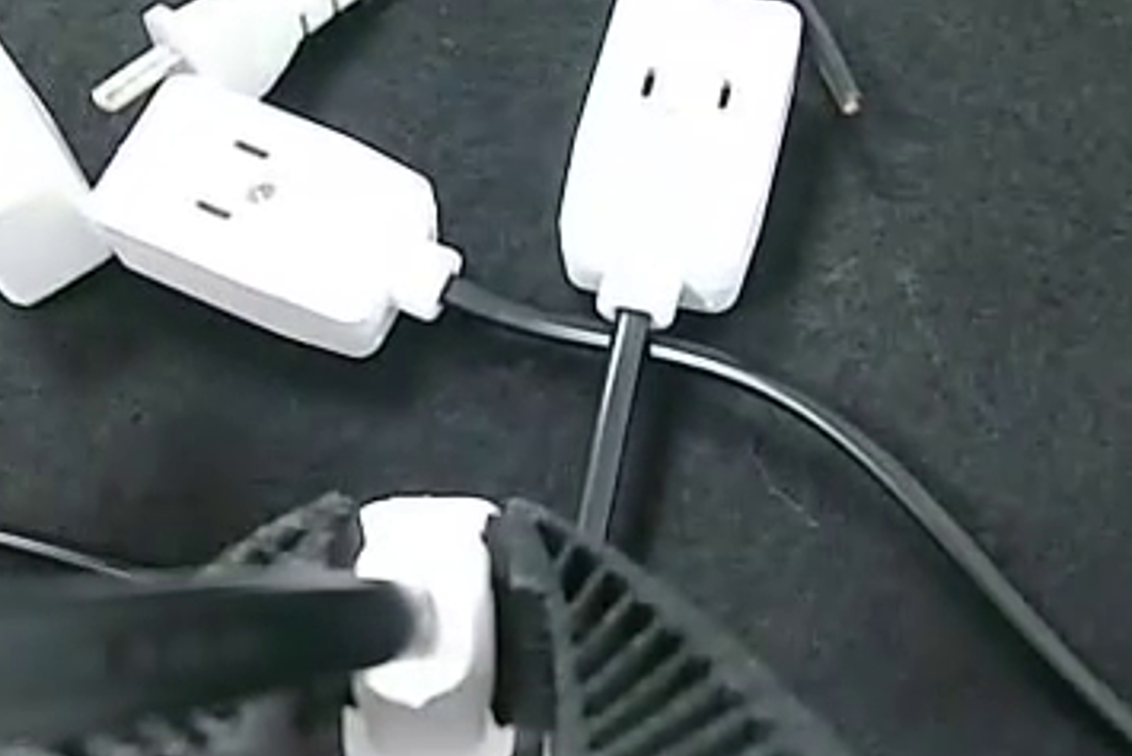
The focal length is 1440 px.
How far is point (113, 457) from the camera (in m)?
0.227
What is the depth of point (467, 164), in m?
0.242
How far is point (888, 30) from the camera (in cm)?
24.2
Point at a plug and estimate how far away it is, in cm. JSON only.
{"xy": [432, 677], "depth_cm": 12.2}
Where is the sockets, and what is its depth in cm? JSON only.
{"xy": [683, 145], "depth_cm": 21.6}
